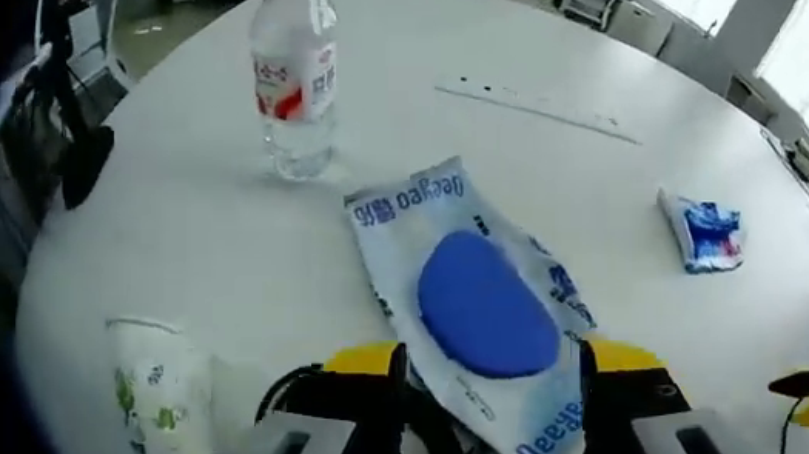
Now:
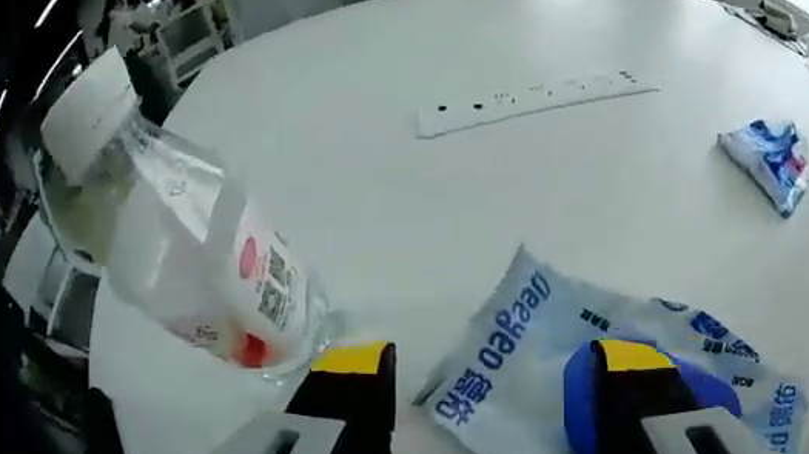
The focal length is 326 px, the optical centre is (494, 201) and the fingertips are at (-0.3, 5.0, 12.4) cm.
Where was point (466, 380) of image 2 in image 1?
[380, 204]
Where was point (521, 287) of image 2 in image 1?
[444, 176]
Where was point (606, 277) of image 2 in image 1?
[506, 209]
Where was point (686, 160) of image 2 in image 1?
[627, 196]
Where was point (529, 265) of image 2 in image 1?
[456, 169]
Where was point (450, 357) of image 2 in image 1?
[381, 185]
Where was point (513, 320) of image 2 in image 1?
[428, 188]
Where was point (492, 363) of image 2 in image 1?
[402, 204]
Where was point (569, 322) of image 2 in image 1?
[462, 214]
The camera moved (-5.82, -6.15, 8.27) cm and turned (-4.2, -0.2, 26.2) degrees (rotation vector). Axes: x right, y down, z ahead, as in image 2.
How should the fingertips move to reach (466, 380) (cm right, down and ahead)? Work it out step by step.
In image 1: (380, 204)
Lens distortion: too large to triangulate
Estimated depth: about 13.2 cm
Right of the camera: about -1.3 cm
Down from the camera: about 8.2 cm
Offset = (right, down, depth) - fingertips = (-1.3, 8.2, 13.2) - (-0.3, 5.0, 12.4) = (-1.0, 3.2, 0.8) cm
Is that point where the fingertips would close? no
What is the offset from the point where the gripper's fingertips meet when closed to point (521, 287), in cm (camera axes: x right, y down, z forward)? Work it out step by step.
In image 1: (444, 176)
Lens distortion: small
Corrected for the turn = (444, 176) rotated by (4.2, 0.2, -26.2) degrees = (434, 177)
Shift in y = 177 - 287 = -110 px
Pixels from centre = 177 - 201 = -24 px
Depth = (focal length * move down - pixels from centre * move ahead) / shift = (326 * (-6.15) - (-24) * 8.27) / (-110) = (-2004.9 - (-198.48)) / (-110) = -1806.42 / (-110) = 16.4 cm
Right of the camera = (x - centre x) * depth / focal length = (521 - 494) * 16.4 / 326 = 1.4 cm
Down from the camera = (y - centre y) * depth / focal length = (287 - 201) * 16.4 / 326 = 4.3 cm
Offset = (right, down, depth) - fingertips = (1.4, 4.3, 16.4) - (-0.3, 5.0, 12.4) = (1.7, -0.7, 4.0) cm
Is that point where the fingertips would close? no
